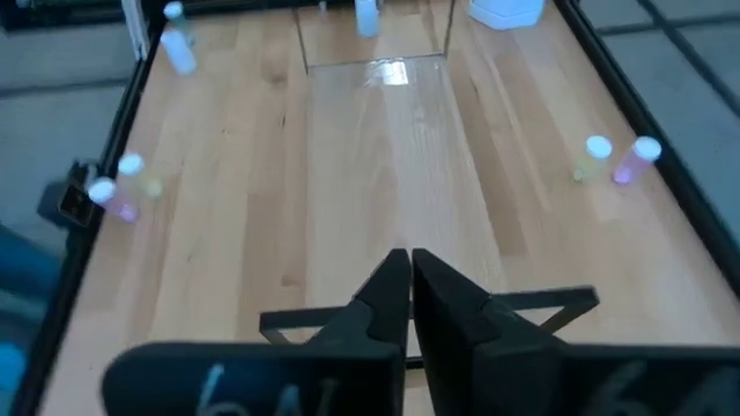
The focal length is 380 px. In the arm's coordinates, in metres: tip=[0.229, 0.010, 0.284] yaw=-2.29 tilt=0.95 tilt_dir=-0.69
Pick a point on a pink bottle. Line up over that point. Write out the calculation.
Pink bottle: pixel (645, 149)
Where the gripper would land: (392, 396)
Error right in the picture ~ 0.293 m
Error up in the picture ~ 0.241 m
Picture right, in the arm's axes = (cos(yaw), sin(yaw)) = (cos(-2.29), sin(-2.29)) = (-0.659, -0.752)
Picture up, in the arm's axes = (-sin(yaw), cos(yaw)) = (0.752, -0.659)
Move = error right * picture right + error up * picture up = 0.293 * (-0.659, -0.752) + 0.241 * (0.752, -0.659) = (-0.012, -0.379) m
New position = tip + move = (0.229, 0.010) + (-0.012, -0.379) = (0.217, -0.369) m
Distance to move = sqrt((-0.012)**2 + (-0.379)**2) = 0.379 m
Lined up before moving (within 0.02 m)? 0.379 >= 0.02, so no
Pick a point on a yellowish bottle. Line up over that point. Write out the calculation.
Yellowish bottle: pixel (592, 162)
Where the gripper would land: (392, 396)
Error right in the picture ~ 0.241 m
Error up in the picture ~ 0.241 m
Picture right, in the arm's axes = (cos(yaw), sin(yaw)) = (cos(-2.29), sin(-2.29)) = (-0.659, -0.752)
Picture up, in the arm's axes = (-sin(yaw), cos(yaw)) = (0.752, -0.659)
Move = error right * picture right + error up * picture up = 0.241 * (-0.659, -0.752) + 0.241 * (0.752, -0.659) = (0.022, -0.340) m
New position = tip + move = (0.229, 0.010) + (0.022, -0.340) = (0.251, -0.330) m
Distance to move = sqrt(0.022**2 + (-0.340)**2) = 0.341 m
Lined up before moving (within 0.02 m)? 0.341 >= 0.02, so no
